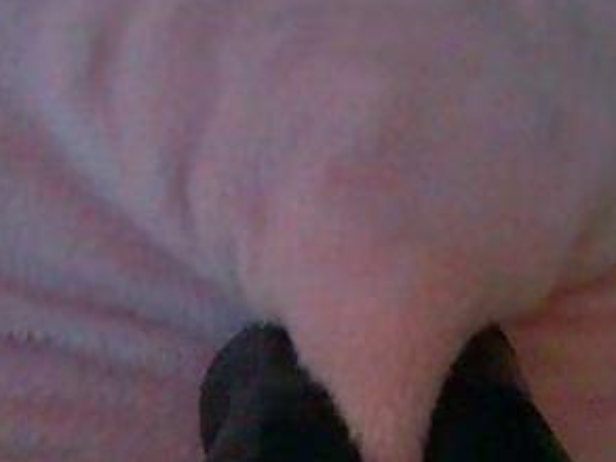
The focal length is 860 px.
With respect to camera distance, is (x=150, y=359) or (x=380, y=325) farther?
(x=150, y=359)

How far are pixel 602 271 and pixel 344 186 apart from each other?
4.3 cm

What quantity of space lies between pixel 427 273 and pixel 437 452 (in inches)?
0.62

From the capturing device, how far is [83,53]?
0.102 m

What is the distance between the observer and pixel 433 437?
0.066 m

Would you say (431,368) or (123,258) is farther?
(123,258)

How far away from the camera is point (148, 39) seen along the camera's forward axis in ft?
0.330

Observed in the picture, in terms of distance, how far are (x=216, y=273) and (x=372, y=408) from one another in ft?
0.099

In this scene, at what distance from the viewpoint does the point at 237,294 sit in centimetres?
8.9

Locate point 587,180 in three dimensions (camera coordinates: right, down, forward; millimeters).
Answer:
(32, -6, 100)

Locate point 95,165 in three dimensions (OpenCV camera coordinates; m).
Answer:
(-0.024, -0.007, 0.099)

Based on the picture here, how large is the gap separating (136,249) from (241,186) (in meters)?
0.017

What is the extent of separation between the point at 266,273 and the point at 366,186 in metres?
0.012

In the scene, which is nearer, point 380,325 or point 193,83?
point 380,325

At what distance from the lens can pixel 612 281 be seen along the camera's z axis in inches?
4.29

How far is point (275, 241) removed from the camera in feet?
0.265

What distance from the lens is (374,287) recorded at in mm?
71

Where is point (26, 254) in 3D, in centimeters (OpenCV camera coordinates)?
(-3.2, 0.3, 9.8)

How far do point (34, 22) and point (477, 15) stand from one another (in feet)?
0.174

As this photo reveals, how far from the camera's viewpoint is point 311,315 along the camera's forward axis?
0.240 ft

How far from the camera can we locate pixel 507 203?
0.286 feet
